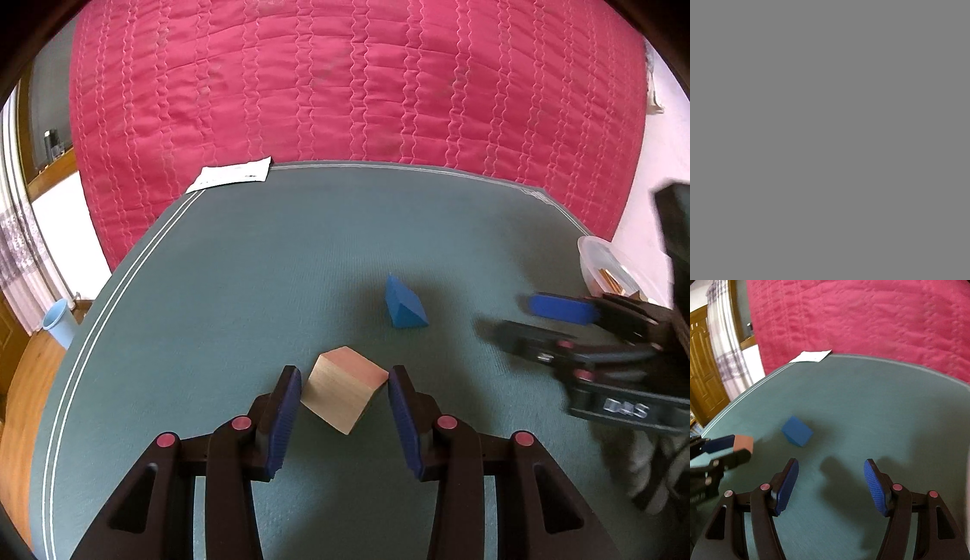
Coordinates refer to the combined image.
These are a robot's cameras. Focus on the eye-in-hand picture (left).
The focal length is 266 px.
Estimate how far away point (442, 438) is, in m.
0.07
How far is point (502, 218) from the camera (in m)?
0.33
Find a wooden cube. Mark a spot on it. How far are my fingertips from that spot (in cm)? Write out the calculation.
Where the fingertips would meet: pixel (346, 371), depth ≈ 13.1 cm
Wooden cube: pixel (344, 389), depth ≈ 11.1 cm
Ahead = object depth - fingertip depth = 11.1 - 13.1 = -2.0 cm
Right of the fingertips ≈ -0.1 cm
Down from the fingertips ≈ 0.3 cm
Total distance = √(ahead² + right² + down²) = √((-2.0)² + (-0.1)² + 0.3²) = 2.0 cm
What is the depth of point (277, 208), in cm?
31.5
